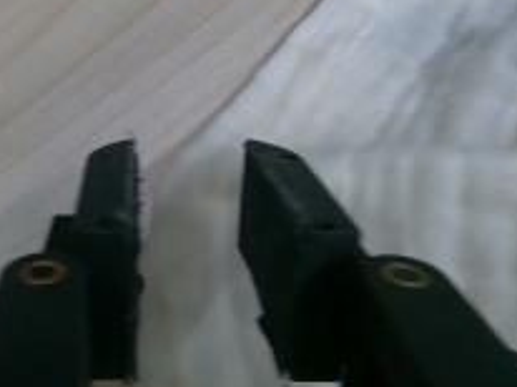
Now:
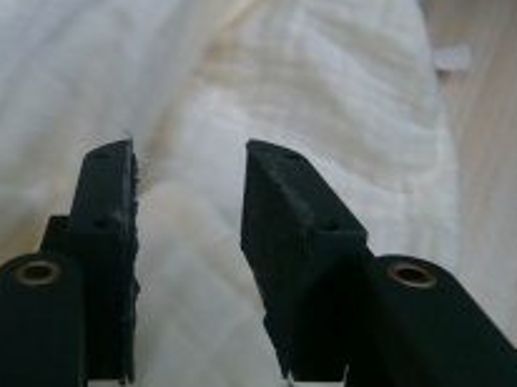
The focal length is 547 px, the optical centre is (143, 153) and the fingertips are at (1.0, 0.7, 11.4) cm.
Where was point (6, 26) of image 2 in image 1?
[480, 17]
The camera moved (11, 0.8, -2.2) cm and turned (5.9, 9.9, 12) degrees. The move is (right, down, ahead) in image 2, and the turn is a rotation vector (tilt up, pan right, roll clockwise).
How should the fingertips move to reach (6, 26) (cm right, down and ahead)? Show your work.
Match in image 1: (480, 17)
Lens distortion: small
Corrected for the turn = (480, 17) rotated by (-5.9, -9.9, -12) degrees = (330, 33)
Shift in x = 330 − 6 = 324 px
Pixels from centre = 330 − 143 = 187 px
Depth = (focal length × move right − pixels from centre × move ahead) ÷ shift = (547 × 11 − 187 × (-2.2)) ÷ 324 = (6017 − (-411.4)) ÷ 324 = 6428.4 ÷ 324 = 19.8 cm
Right of the camera = (x − centre x) × depth ÷ focal length = (6 − 143) × 19.8 ÷ 547 = -5.0 cm
Down from the camera = (y − centre y) × depth ÷ focal length = (26 − 153) × 19.8 ÷ 547 = -4.6 cm
From the fingertips = (right, down, depth) − fingertips = (-5.0, -4.6, 19.8) − (1.0, 0.7, 11.4) = (-6.0, -5.3, 8.4) cm
Between the fingers? no
